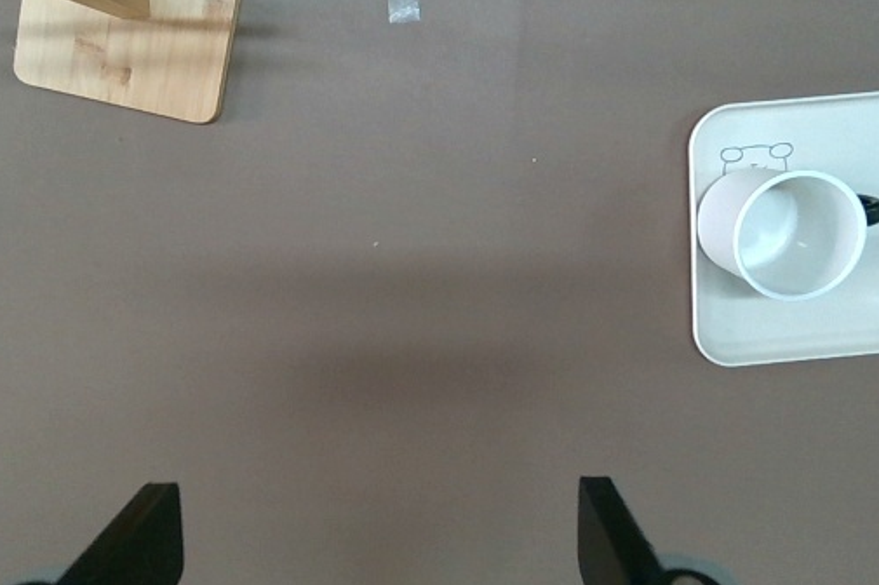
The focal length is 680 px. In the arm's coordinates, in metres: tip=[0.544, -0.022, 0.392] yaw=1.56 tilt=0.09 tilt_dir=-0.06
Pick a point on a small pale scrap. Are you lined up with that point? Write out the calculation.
Small pale scrap: at (404, 7)
Spot straight below the gripper: (416, 228)
Offset right in the picture ~ -0.006 m
Offset up in the picture ~ 0.175 m
Picture right, in the arm's axes = (cos(yaw), sin(yaw)) = (cos(1.56), sin(1.56)) = (0.011, 1.000)
Picture up, in the arm's axes = (-sin(yaw), cos(yaw)) = (-1.000, 0.011)
Move = offset right * picture right + offset up * picture up = -0.006 * (0.011, 1.000) + 0.175 * (-1.000, 0.011) = (-0.175, -0.004) m
Goal = tip + move = (0.544, -0.022) + (-0.175, -0.004) = (0.369, -0.026) m
Distance to move = sqrt((-0.175)**2 + (-0.004)**2) = 0.175 m
Lined up (within 0.02 m)? 0.175 >= 0.02, so no
